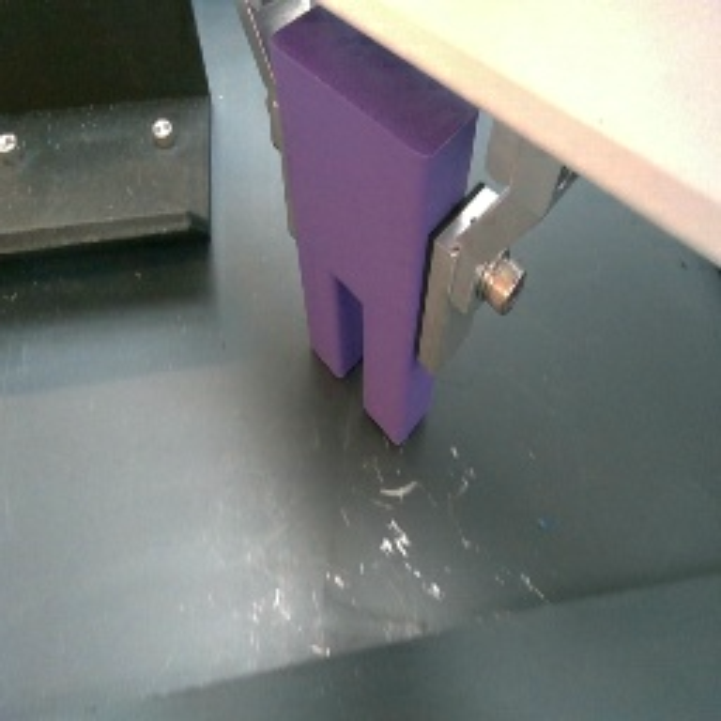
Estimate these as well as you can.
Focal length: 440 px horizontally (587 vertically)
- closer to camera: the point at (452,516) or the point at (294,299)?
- the point at (452,516)
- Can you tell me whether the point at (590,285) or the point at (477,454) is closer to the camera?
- the point at (477,454)
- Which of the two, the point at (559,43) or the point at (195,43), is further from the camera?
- the point at (195,43)
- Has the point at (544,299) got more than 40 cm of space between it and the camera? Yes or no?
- no
